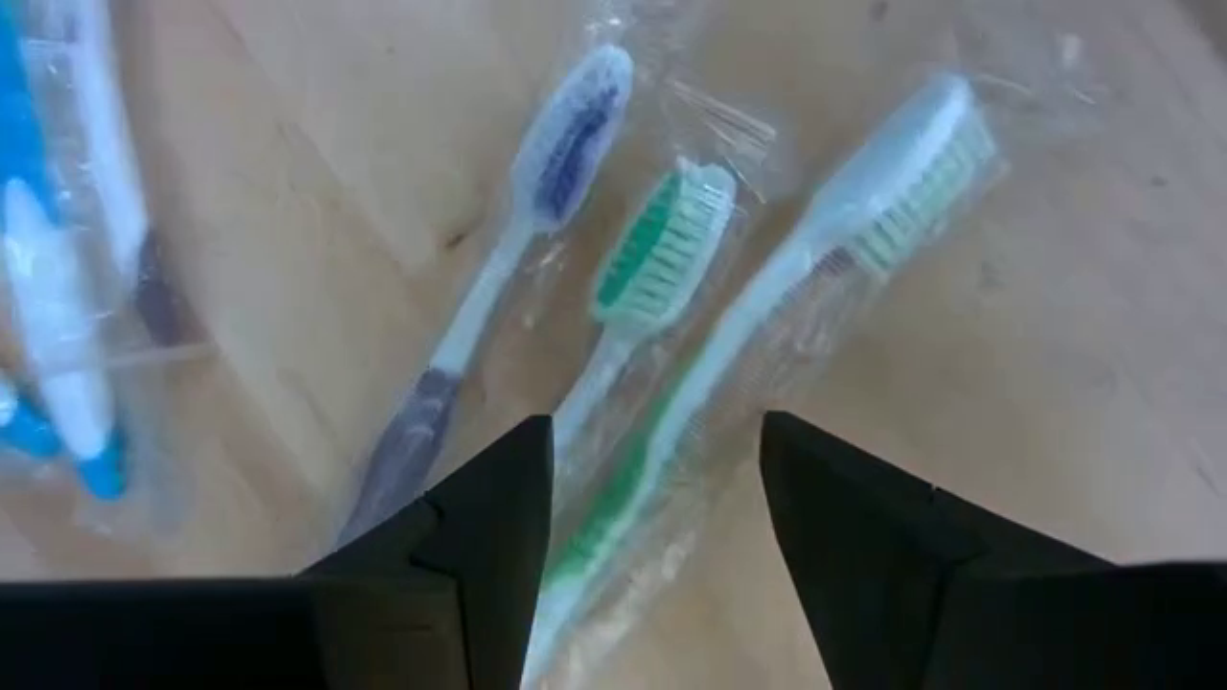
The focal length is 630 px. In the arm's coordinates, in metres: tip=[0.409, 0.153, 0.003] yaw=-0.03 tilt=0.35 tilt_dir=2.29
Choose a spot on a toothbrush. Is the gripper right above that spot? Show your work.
Toothbrush: pixel (572, 133)
Spot straight below the gripper: (674, 441)
Error right in the picture ~ -0.019 m
Error up in the picture ~ 0.053 m
Picture right, in the arm's axes = (cos(yaw), sin(yaw)) = (cos(-0.03), sin(-0.03)) = (1.000, -0.030)
Picture up, in the arm's axes = (-sin(yaw), cos(yaw)) = (0.030, 1.000)
Move = error right * picture right + error up * picture up = -0.019 * (1.000, -0.030) + 0.053 * (0.030, 1.000) = (-0.017, 0.054) m
Target = tip + move = (0.409, 0.153) + (-0.017, 0.054) = (0.392, 0.207) m
Length of the move = sqrt((-0.017)**2 + 0.054**2) = 0.057 m
Lined up (within 0.02 m)? 0.057 >= 0.02, so no
